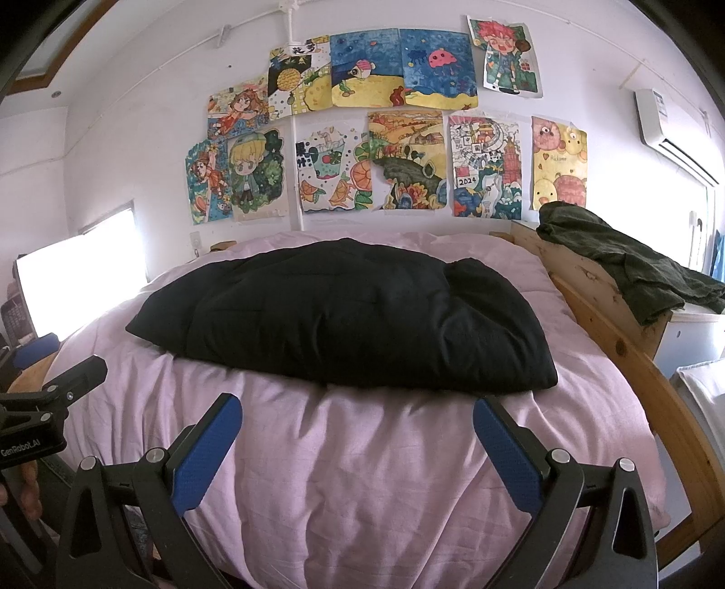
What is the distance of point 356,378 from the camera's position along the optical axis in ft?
0.827

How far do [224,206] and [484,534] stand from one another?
4.096 feet

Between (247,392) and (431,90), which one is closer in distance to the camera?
(247,392)

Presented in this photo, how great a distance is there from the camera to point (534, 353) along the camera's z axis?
210 millimetres

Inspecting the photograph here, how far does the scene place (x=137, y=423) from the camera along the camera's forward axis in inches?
8.91

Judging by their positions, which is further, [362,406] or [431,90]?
[431,90]

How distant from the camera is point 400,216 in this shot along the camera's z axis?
3.055 ft

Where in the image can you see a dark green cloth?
[630, 267]

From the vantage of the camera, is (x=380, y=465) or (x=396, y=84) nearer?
(x=380, y=465)

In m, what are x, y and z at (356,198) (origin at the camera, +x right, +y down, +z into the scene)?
(-0.008, -0.409, 0.922)

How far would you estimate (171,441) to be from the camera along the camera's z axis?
0.215 metres

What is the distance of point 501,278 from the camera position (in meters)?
0.323

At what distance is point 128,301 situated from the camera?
45.2 cm

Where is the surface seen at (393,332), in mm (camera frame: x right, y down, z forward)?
(29, 15, 234)

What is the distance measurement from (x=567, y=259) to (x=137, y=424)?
2.600 ft

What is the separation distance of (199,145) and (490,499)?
1.385 metres

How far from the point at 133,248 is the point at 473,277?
1.746 m

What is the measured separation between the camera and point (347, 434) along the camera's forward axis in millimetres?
227

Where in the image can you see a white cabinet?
(689, 335)
